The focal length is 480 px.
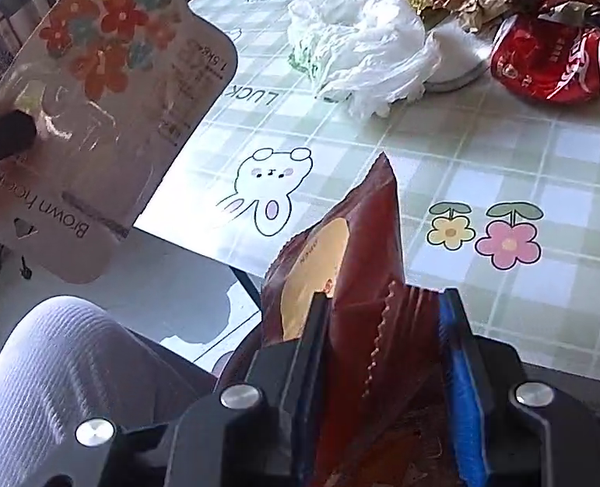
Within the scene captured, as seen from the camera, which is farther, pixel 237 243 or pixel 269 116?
pixel 269 116

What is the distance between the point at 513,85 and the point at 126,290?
1.01 metres

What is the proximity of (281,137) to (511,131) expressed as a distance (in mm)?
204

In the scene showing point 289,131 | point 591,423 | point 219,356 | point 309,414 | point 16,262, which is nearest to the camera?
point 591,423

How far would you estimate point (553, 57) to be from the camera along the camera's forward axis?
13.43 inches

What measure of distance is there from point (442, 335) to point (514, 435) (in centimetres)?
3.6

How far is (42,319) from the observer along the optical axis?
37.3 cm

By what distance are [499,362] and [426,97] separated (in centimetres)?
35.8

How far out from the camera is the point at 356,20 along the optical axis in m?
0.42

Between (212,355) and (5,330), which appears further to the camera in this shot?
(5,330)

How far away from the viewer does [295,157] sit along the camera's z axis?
0.41 meters

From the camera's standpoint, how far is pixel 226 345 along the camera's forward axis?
0.92m

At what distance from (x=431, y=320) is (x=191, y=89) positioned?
0.20 m

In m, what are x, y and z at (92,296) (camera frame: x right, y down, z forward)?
(-0.534, 0.145, 1.147)

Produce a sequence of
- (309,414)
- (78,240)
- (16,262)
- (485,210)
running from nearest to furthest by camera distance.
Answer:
(309,414) < (78,240) < (485,210) < (16,262)

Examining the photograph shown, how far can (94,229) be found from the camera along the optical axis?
10.02 inches

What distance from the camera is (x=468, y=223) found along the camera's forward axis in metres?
0.31

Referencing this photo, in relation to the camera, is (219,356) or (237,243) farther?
(219,356)

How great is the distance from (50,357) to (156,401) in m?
0.13

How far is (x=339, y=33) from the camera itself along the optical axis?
383 millimetres

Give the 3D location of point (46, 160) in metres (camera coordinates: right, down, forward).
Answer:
(-0.134, -0.038, 0.222)

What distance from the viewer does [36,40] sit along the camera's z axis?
0.20 meters

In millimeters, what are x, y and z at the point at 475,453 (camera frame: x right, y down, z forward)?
(27, 36, 70)
